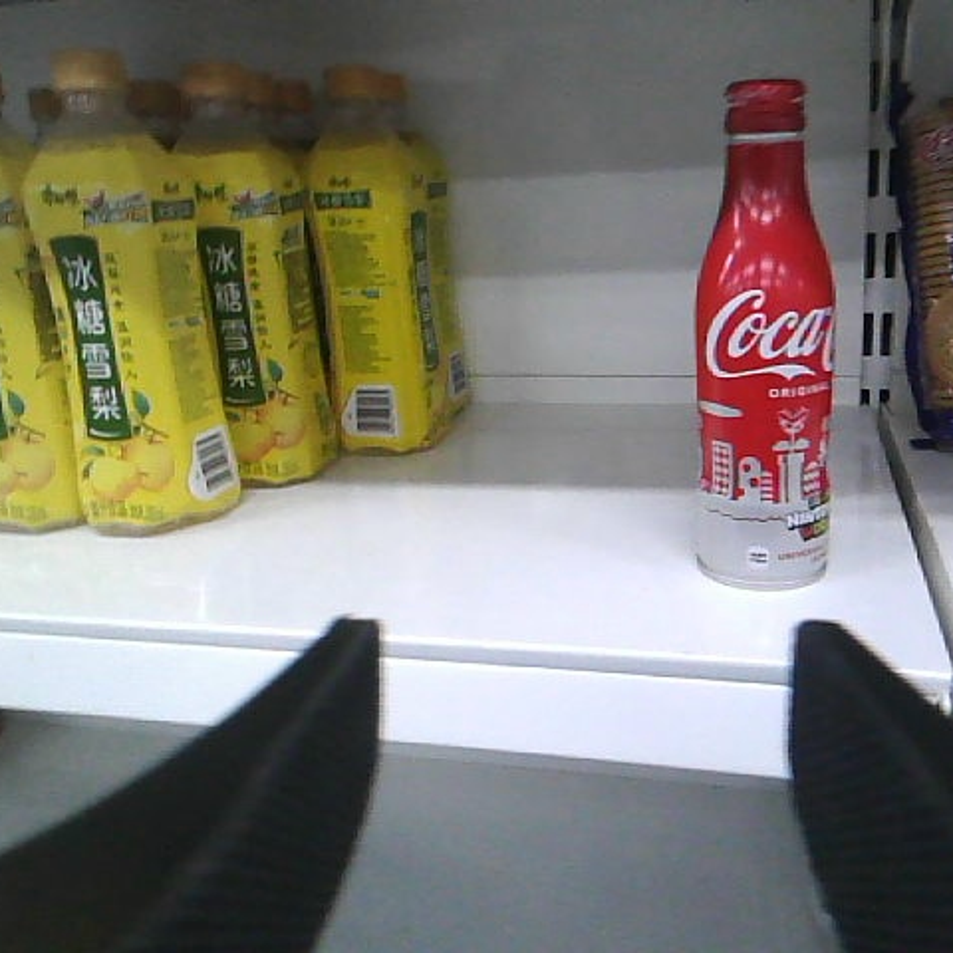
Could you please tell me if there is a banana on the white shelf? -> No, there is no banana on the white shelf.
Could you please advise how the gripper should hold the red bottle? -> Gently around its body, kept upright.
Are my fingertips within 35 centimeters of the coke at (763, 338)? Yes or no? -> yes
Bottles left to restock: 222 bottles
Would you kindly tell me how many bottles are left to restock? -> There are 222 bottles left to restock.
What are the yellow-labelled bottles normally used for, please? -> Holding a drink.
